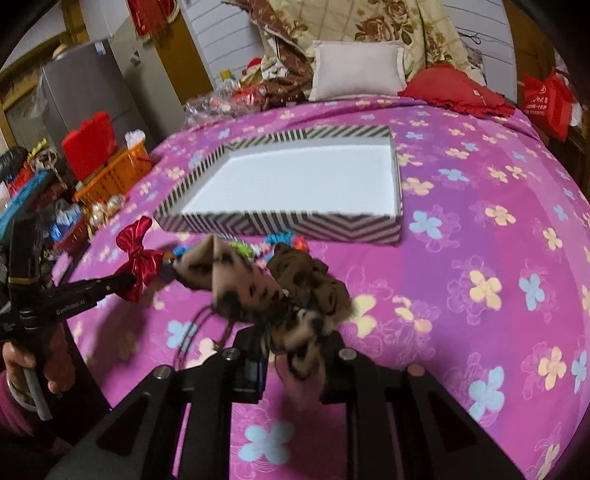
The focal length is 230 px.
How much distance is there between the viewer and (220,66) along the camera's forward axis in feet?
3.210

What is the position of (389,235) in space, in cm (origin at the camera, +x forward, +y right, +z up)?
(18.2, 9.1, 1.5)

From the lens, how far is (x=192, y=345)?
17.9cm

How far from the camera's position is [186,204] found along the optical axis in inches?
13.93

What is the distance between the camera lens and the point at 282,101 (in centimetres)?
82.9

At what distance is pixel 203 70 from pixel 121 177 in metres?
1.000

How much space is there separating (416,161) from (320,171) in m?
0.148

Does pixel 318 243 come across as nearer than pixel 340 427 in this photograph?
No

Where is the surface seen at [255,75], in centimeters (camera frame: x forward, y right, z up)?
(87.4, -14.7, 88.8)

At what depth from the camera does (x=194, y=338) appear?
18.3 centimetres

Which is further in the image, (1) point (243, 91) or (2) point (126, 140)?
(1) point (243, 91)

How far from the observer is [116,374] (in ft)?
0.562

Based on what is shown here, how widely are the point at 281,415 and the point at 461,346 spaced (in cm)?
13.6

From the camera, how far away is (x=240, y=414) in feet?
0.426

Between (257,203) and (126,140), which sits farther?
(126,140)

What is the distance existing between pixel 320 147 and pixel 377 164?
0.116 m

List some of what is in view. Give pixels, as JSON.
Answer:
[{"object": "red bag", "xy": [546, 103]}, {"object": "leopard-print bow scrunchie", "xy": [266, 288]}]

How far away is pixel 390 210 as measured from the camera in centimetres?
21.9
